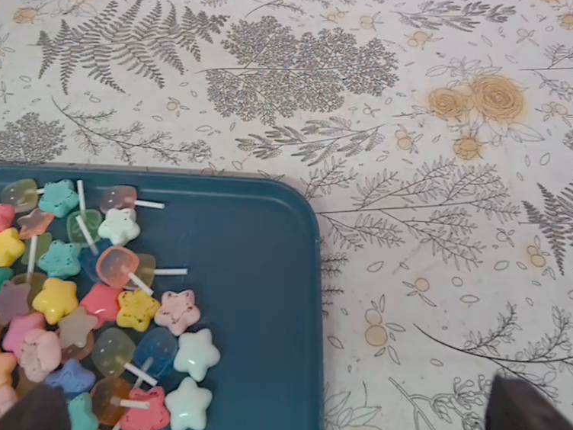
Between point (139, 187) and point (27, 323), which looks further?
point (139, 187)

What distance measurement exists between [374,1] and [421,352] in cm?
28.1

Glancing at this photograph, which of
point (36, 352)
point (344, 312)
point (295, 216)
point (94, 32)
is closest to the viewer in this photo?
point (36, 352)

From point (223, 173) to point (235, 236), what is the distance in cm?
4.9

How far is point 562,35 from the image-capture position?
1.426ft

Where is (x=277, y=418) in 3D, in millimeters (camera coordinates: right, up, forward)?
(-5, -98, 292)

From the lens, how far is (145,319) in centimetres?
30.0

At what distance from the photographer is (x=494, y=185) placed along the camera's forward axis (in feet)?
1.198

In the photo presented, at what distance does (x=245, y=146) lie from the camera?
370mm

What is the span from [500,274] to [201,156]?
0.212 metres

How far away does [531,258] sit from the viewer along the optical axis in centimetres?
34.3

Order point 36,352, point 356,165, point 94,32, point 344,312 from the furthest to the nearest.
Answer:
point 94,32 → point 356,165 → point 344,312 → point 36,352

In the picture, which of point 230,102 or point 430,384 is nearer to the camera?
point 430,384

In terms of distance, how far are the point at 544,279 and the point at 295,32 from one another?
0.253m

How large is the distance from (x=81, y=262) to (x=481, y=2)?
0.388m

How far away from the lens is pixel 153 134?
372 millimetres

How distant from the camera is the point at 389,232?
13.63 inches

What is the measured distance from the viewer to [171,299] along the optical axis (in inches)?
12.04

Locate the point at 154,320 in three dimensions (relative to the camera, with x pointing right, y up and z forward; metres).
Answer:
(-0.078, -0.055, 0.312)

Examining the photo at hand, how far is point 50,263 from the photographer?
311 millimetres

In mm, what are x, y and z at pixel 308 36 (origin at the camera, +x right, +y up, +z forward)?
(19, 142, 419)

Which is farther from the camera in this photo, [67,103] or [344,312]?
[67,103]

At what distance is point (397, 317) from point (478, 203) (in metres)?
0.098
